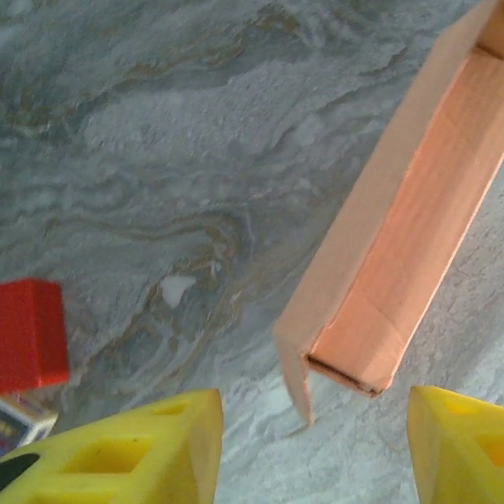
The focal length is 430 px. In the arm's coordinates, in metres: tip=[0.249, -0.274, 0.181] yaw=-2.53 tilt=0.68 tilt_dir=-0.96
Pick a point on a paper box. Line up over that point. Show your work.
Paper box: at (421, 218)
Going straight down, the gripper lands at: (313, 373)
Error right in the picture ≈ 0.042 m
Error up in the picture ≈ 0.062 m
Picture right, in the arm's axes = (cos(yaw), sin(yaw)) = (cos(-2.53), sin(-2.53)) = (-0.819, -0.574)
Picture up, in the arm's axes = (-sin(yaw), cos(yaw)) = (0.574, -0.819)
Move = error right × picture right + error up × picture up = 0.042 × (-0.819, -0.574) + 0.062 × (0.574, -0.819) = (0.001, -0.075) m
Goal = tip + move = (0.249, -0.274) + (0.001, -0.075) = (0.250, -0.349) m
Distance to move = √(0.001² + (-0.075)²) = 0.075 m
Lined up already (within 0.02 m)? 0.075 ≥ 0.02, so no
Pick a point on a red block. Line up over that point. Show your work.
Red block: at (24, 334)
Going straight down, the gripper lands at: (313, 373)
Error right in the picture ≈ -0.156 m
Error up in the picture ≈ 0.021 m
Picture right, in the arm's axes = (cos(yaw), sin(yaw)) = (cos(-2.53), sin(-2.53)) = (-0.819, -0.574)
Picture up, in the arm's axes = (-sin(yaw), cos(yaw)) = (0.574, -0.819)
Move = error right × picture right + error up × picture up = -0.156 × (-0.819, -0.574) + 0.021 × (0.574, -0.819) = (0.140, 0.072) m
Goal = tip + move = (0.249, -0.274) + (0.140, 0.072) = (0.389, -0.202) m
Distance to move = √(0.140² + 0.072²) = 0.157 m
Lined up already (within 0.02 m)? 0.157 ≥ 0.02, so no
